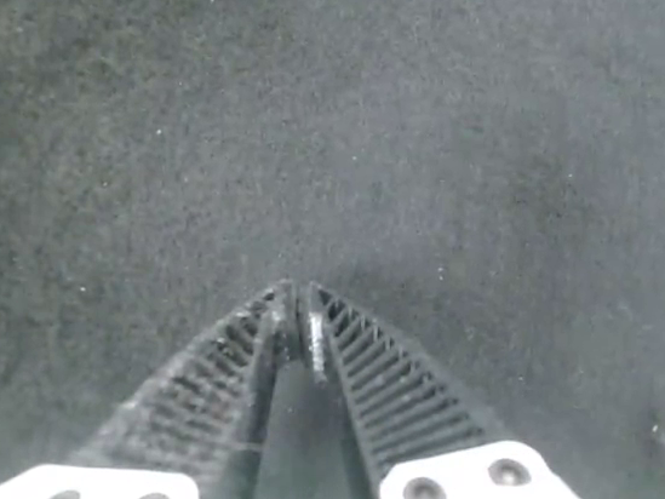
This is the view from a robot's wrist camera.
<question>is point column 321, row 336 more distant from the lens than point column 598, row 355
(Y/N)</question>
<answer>N</answer>
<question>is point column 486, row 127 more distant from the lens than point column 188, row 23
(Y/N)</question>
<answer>Y</answer>
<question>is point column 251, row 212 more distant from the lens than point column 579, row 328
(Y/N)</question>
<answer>N</answer>
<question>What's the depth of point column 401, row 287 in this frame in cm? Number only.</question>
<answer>16.9</answer>
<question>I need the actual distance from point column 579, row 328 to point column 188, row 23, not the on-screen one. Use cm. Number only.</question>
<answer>16.0</answer>
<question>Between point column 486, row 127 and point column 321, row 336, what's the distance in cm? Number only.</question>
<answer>10.6</answer>
